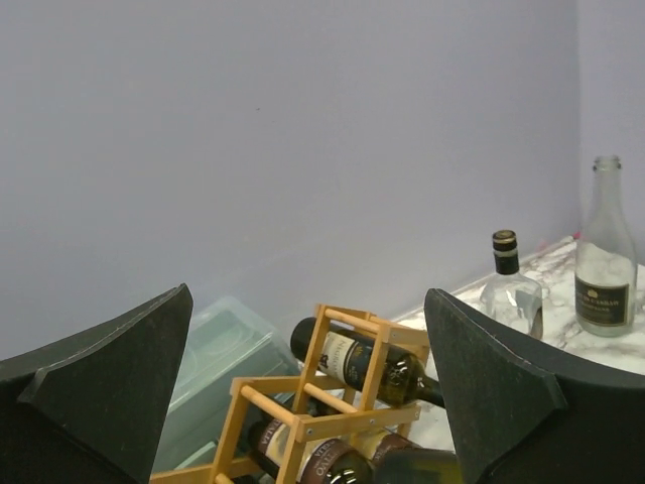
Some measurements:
I need the actual distance from the spot at pixel (471, 216) to the rack near (343, 404), not the on-screen one. -> 521 millimetres
How far away from the viewer does the rack near (343, 404) sit? -> 485 millimetres
please estimate depth for the spot at pixel (222, 404) -> 559 millimetres
Which of the two, the spot at pixel (136, 147) or the spot at pixel (609, 44), is further from the camera? -> The spot at pixel (609, 44)
